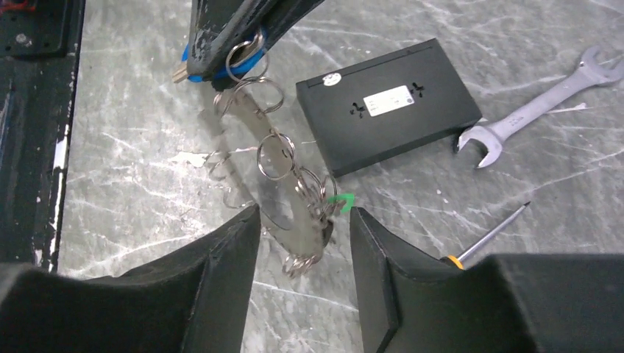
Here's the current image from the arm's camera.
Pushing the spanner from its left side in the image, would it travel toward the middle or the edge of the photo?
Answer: The edge
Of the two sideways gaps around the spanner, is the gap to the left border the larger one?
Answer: Yes
